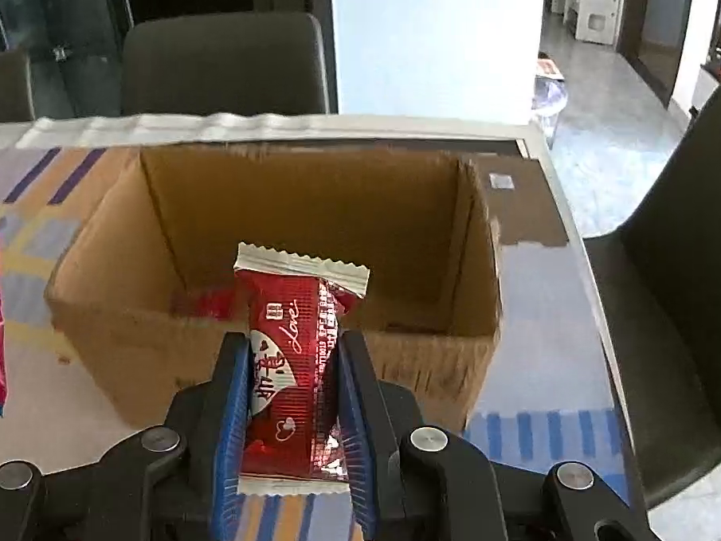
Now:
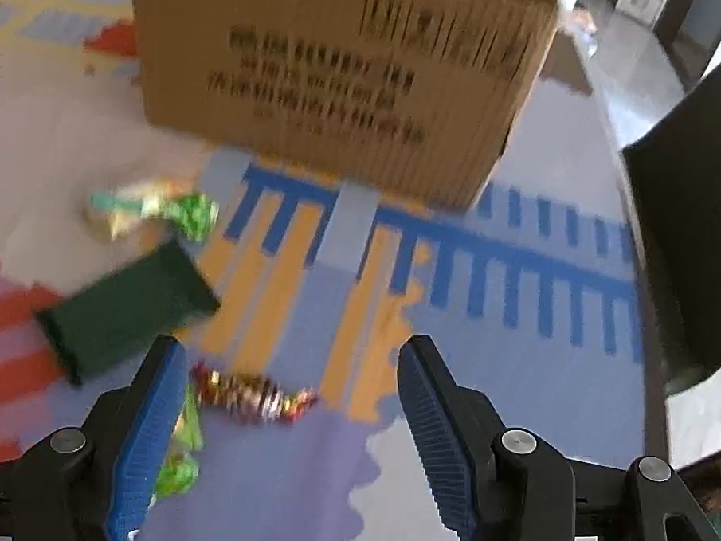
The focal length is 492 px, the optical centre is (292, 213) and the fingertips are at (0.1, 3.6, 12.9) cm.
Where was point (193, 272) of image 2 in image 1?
out of view
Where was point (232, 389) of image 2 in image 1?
out of view
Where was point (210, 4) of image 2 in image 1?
[145, 362]
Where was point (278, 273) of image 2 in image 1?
out of view
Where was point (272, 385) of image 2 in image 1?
out of view
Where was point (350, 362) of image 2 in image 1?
out of view
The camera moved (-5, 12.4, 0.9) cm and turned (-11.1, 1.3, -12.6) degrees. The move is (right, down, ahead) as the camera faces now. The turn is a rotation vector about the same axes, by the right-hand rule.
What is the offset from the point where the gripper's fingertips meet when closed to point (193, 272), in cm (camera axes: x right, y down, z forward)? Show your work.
In image 1: out of view, so can't triangulate
Depth ≈ 25.1 cm
Right of the camera = (x - centre x) * depth / focal length = (193 - 292) * 25.1 / 492 = -5.1 cm
Down from the camera = (y - centre y) * depth / focal length = (272 - 213) * 25.1 / 492 = 3.0 cm
Offset = (right, down, depth) - fingertips = (-5.1, 3.0, 25.1) - (0.1, 3.6, 12.9) = (-5.2, -0.6, 12.2) cm
Would closing now pinch that exact spot? no
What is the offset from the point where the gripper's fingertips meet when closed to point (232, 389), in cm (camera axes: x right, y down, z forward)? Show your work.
In image 1: out of view, so can't triangulate
Depth ≈ 21.0 cm
Right of the camera ≈ -2.7 cm
Down from the camera ≈ 7.9 cm
Offset = (right, down, depth) - fingertips = (-2.7, 7.9, 21.0) - (0.1, 3.6, 12.9) = (-2.8, 4.3, 8.1) cm
Would closing now pinch that exact spot? no
